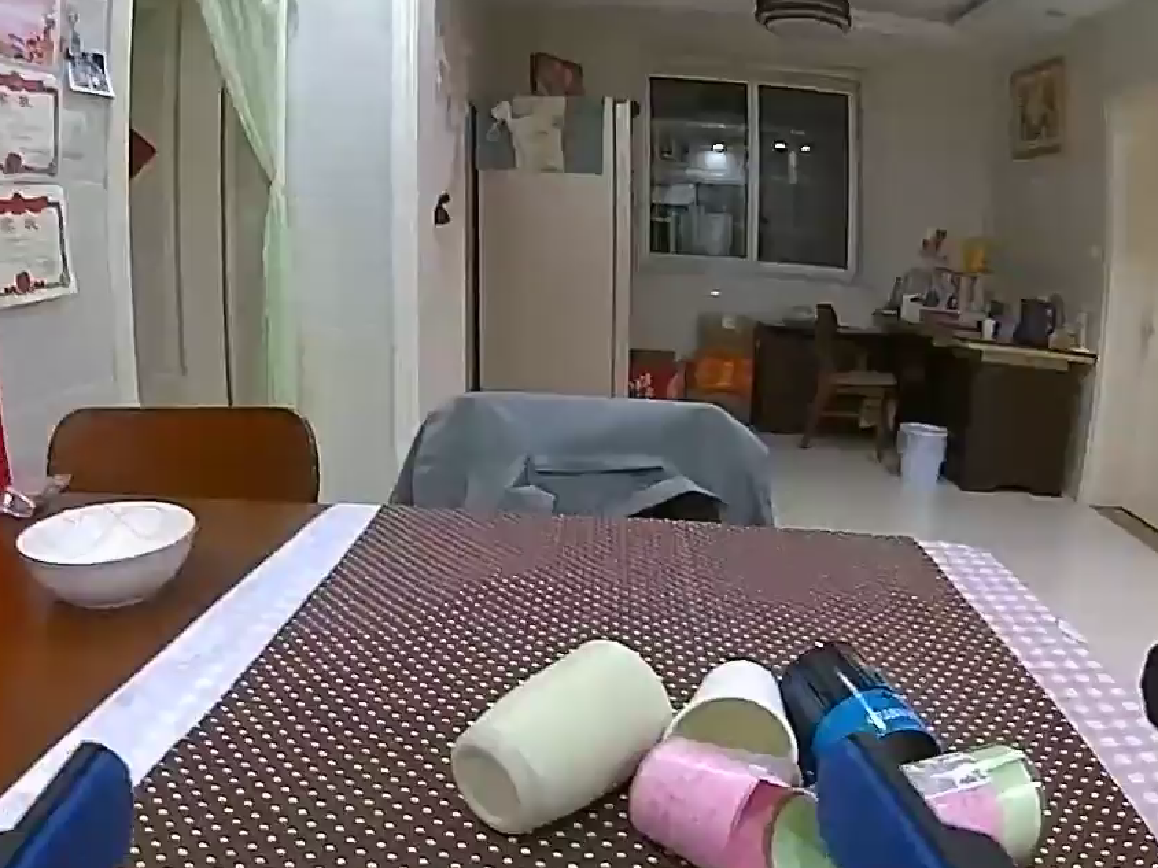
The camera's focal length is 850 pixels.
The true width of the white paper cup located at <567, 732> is 7 centimetres.
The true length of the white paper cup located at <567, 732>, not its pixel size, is 12 centimetres.
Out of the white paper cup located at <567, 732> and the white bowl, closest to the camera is the white paper cup.
